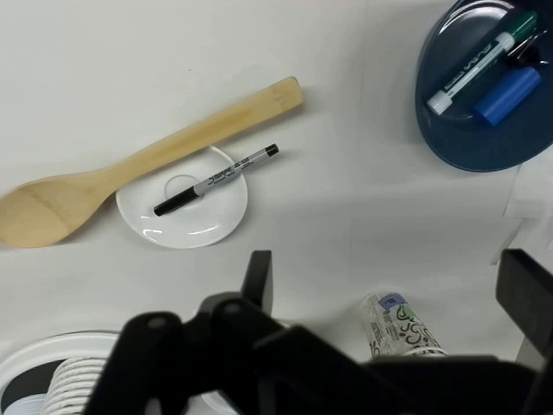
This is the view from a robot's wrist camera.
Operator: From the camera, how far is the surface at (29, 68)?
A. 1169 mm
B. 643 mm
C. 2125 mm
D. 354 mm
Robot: D
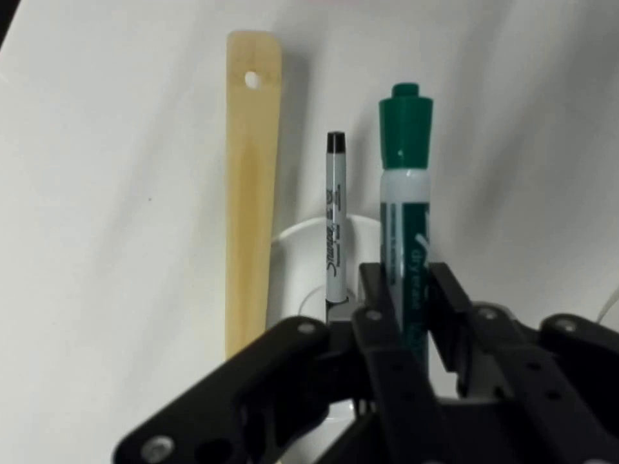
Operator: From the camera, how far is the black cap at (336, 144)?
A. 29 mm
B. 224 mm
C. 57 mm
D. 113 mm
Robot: B
